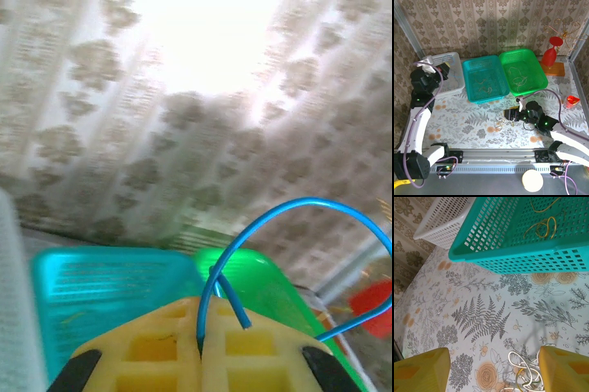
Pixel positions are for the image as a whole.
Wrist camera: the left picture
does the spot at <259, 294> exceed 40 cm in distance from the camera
yep

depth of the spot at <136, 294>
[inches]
about 20.9 in

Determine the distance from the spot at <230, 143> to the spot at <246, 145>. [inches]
about 1.3 in

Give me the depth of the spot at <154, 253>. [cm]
about 50.1 cm

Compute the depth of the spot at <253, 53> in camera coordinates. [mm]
about 471 mm

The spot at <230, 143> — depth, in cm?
about 56.2 cm

